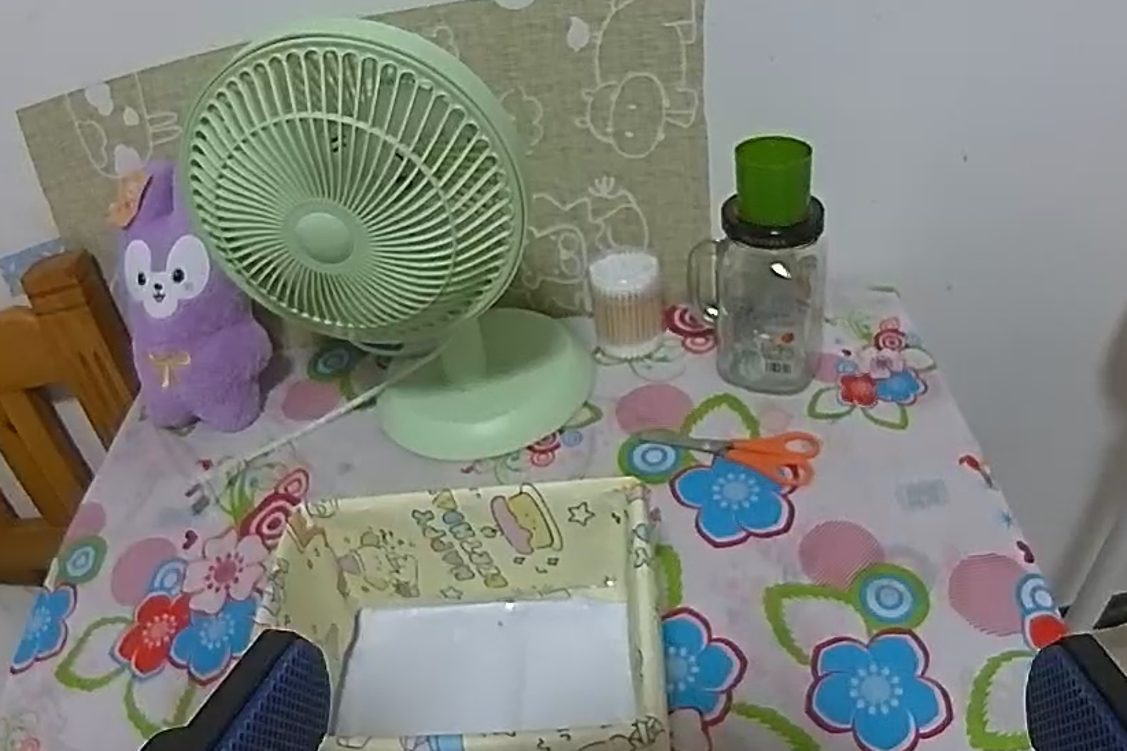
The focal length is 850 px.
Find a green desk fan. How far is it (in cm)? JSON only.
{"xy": [350, 169], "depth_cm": 41.3}
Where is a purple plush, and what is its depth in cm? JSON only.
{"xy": [198, 336], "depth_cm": 60.7}
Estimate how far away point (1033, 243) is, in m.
0.77
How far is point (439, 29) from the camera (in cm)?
58.7
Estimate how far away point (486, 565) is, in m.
0.47
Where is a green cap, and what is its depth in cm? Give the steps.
Pixel: (768, 163)
Endpoints: (773, 136), (773, 228)
Size in the image = 228 - 136 = 92 px
Physical size ≈ 6.4 cm
Depth = focal length · physical size / size in the image = 850 · 6.4 / 92 = 59.1 cm
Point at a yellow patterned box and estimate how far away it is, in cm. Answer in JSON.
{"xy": [487, 626], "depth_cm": 48.5}
